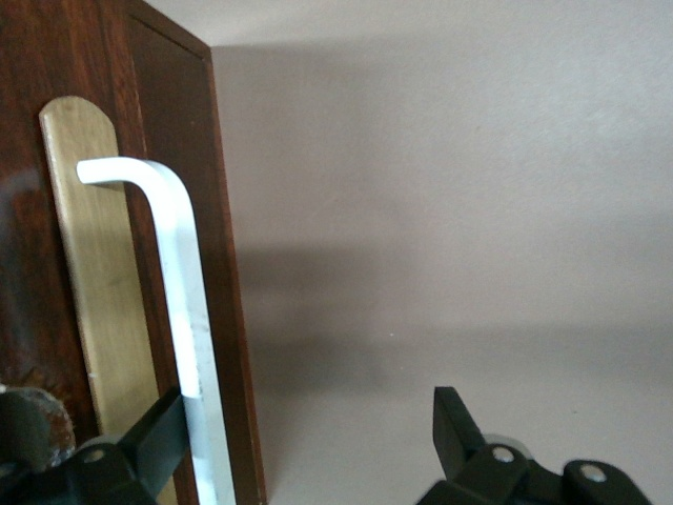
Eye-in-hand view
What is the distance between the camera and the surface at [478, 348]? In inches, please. It's about 10.7in away.
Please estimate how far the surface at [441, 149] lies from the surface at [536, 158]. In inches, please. It's about 2.3in.
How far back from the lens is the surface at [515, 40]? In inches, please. It's about 9.5in away.
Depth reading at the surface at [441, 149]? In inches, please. Roughly 10.2in.
